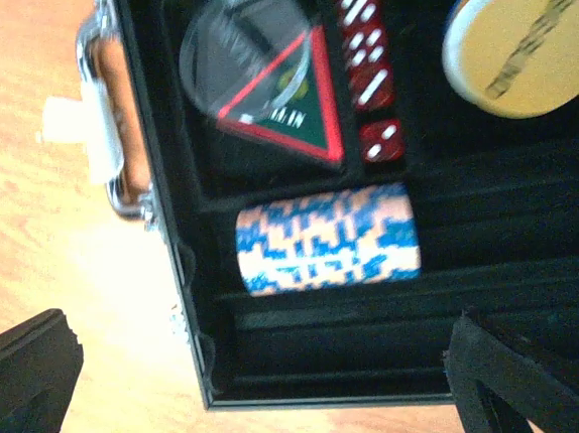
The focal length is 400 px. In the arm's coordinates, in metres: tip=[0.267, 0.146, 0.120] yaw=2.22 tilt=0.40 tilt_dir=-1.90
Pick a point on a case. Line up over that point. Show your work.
Case: pixel (492, 181)
Spot straight below the gripper: (298, 257)
Offset right in the image: about 0.079 m
Offset up in the image: about 0.029 m
Image right, in the arm's axes = (cos(yaw), sin(yaw)) = (cos(2.22), sin(2.22)) = (-0.605, 0.797)
Image up, in the arm's axes = (-sin(yaw), cos(yaw)) = (-0.797, -0.605)
Move = offset right * image right + offset up * image up = 0.079 * (-0.605, 0.797) + 0.029 * (-0.797, -0.605) = (-0.071, 0.045) m
New position = tip + move = (0.267, 0.146) + (-0.071, 0.045) = (0.196, 0.191) m
Distance to move = sqrt((-0.071)^2 + 0.045^2) = 0.084 m
Already lined up (within 0.02 m)? 0.084 >= 0.02, so no
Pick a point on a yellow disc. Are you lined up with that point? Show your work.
Yellow disc: pixel (519, 52)
Spot straight below the gripper: (298, 257)
Offset right in the image: about 0.079 m
Offset up in the image: about 0.079 m
Image right, in the arm's axes = (cos(yaw), sin(yaw)) = (cos(2.22), sin(2.22)) = (-0.605, 0.797)
Image up, in the arm's axes = (-sin(yaw), cos(yaw)) = (-0.797, -0.605)
Move = offset right * image right + offset up * image up = 0.079 * (-0.605, 0.797) + 0.079 * (-0.797, -0.605) = (-0.111, 0.015) m
New position = tip + move = (0.267, 0.146) + (-0.111, 0.015) = (0.156, 0.161) m
Distance to move = sqrt((-0.111)^2 + 0.015^2) = 0.112 m
Lined up (within 0.02 m)? 0.112 >= 0.02, so no
